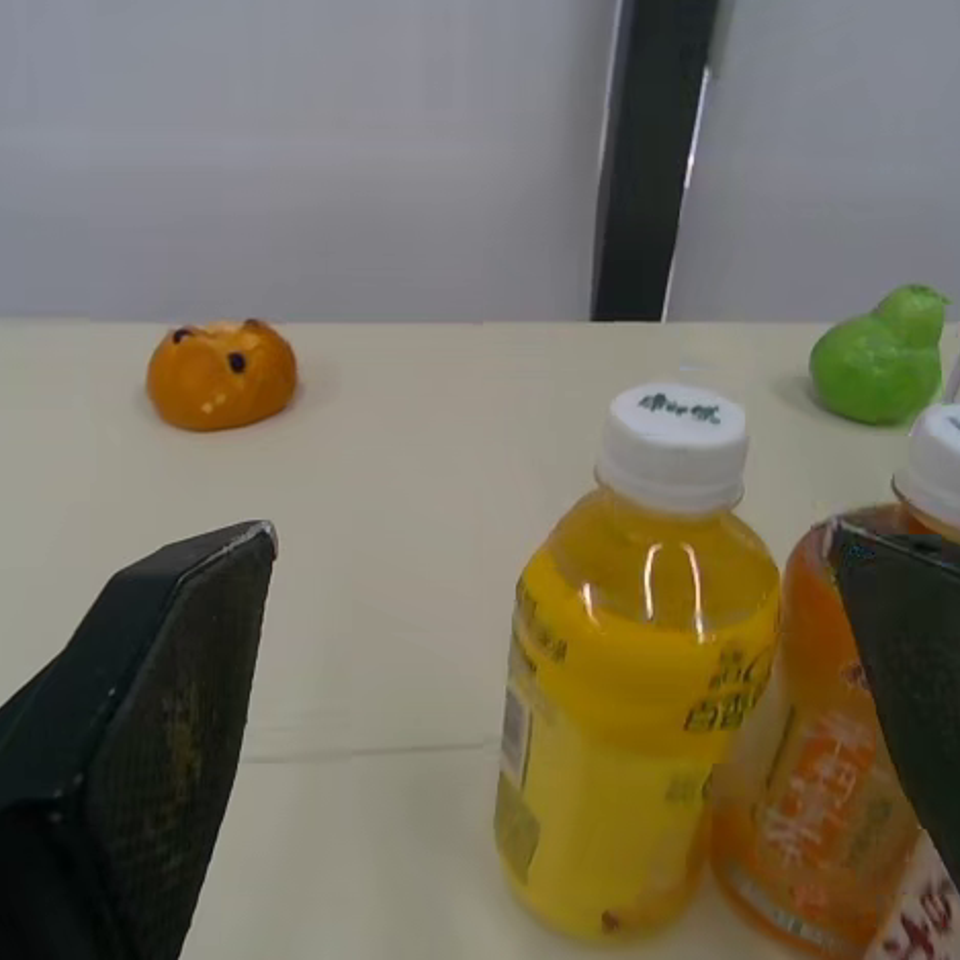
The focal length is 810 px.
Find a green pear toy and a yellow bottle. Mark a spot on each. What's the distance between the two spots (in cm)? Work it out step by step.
Green pear toy: pixel (877, 355), depth ≈ 48.0 cm
Yellow bottle: pixel (637, 674), depth ≈ 16.7 cm
Gap in the image plane ≈ 23.0 cm
Depth gap = 48.0 - 16.7 = 31.3 cm
Straight-line distance = sqrt(gap in the image plane^2 + depth gap^2) = sqrt(23.0^2 + 31.3^2) = 38.8 cm
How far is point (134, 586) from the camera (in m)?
0.075
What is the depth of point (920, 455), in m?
0.167
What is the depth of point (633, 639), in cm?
16.7
